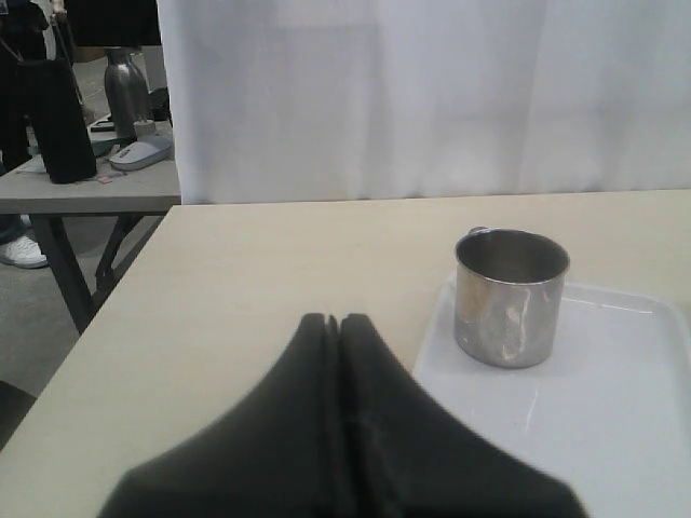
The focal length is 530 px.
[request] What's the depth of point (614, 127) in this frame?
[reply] Approx. 25.6 inches.
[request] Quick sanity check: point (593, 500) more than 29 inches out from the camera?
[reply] No.
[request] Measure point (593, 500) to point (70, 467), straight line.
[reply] Approx. 13.2 inches.
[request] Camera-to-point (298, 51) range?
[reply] Approx. 24.1 inches.
